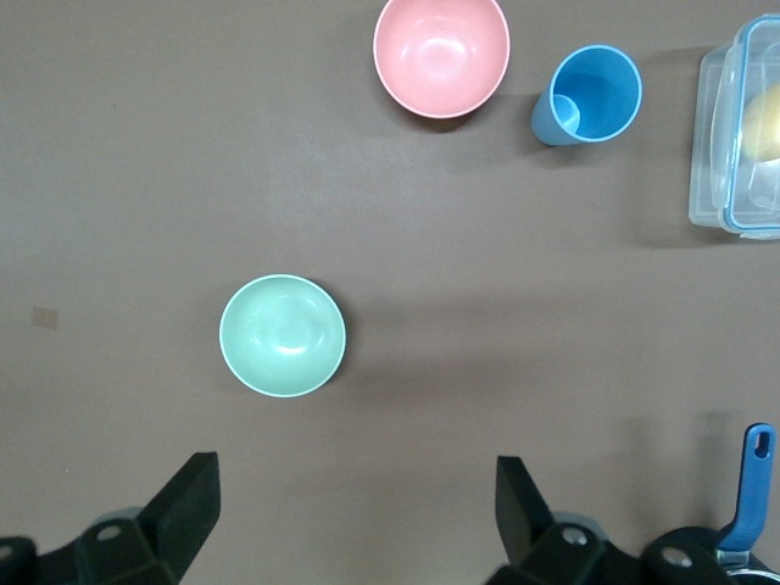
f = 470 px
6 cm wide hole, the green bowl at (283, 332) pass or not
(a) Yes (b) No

(b)

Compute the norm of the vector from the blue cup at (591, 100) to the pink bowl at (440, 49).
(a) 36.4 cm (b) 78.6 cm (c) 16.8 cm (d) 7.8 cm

(c)

